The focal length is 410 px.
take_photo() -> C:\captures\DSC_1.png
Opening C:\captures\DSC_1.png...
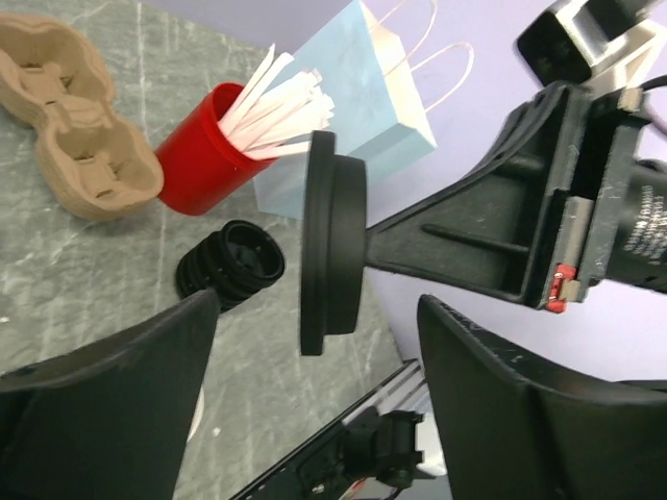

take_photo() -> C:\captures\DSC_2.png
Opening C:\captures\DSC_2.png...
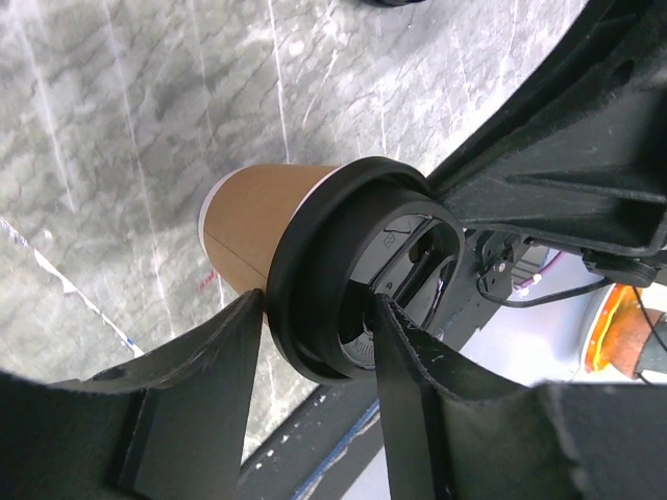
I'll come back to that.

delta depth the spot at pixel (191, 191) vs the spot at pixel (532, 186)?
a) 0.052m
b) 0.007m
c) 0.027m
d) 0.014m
a)
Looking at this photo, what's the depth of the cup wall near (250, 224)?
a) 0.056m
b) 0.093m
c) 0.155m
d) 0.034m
c)
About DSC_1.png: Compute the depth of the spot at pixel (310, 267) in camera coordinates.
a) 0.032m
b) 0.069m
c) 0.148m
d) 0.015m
c)
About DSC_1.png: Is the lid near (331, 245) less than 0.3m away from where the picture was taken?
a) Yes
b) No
a)
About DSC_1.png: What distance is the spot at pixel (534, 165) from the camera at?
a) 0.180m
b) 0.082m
a)
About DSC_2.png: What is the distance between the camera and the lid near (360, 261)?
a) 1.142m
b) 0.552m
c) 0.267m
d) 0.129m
d)
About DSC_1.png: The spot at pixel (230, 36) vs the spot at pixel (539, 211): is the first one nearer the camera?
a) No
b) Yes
a)
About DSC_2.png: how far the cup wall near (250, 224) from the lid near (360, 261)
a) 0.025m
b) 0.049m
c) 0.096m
b)
